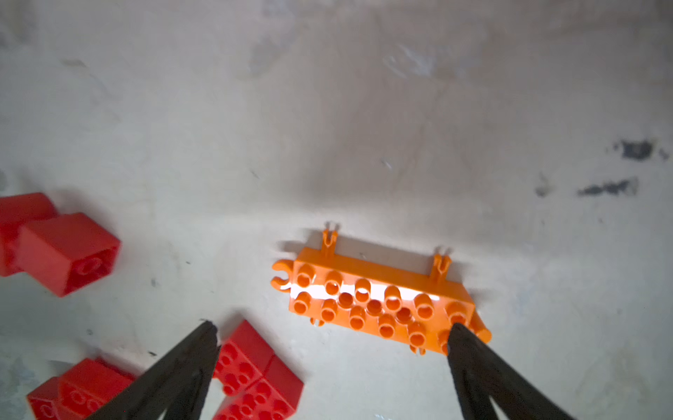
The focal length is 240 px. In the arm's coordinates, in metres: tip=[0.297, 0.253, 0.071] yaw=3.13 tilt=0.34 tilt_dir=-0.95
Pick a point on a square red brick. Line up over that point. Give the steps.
Square red brick: pixel (66, 251)
Going straight down, the gripper lands at: (344, 288)
Offset right in the picture ≈ -0.178 m
Offset up in the picture ≈ 0.013 m
Picture right, in the arm's axes = (cos(yaw), sin(yaw)) = (cos(3.13), sin(3.13)) = (-1.000, 0.012)
Picture up, in the arm's axes = (-sin(yaw), cos(yaw)) = (-0.012, -1.000)
Move = offset right × picture right + offset up × picture up = -0.178 × (-1.000, 0.012) + 0.013 × (-0.012, -1.000) = (0.178, -0.015) m
Target = tip + move = (0.297, 0.253) + (0.178, -0.015) = (0.475, 0.238) m
Distance to move = √(0.178² + (-0.015)²) = 0.179 m
Lined up to begin with (within 0.02 m)? 0.179 ≥ 0.02, so no
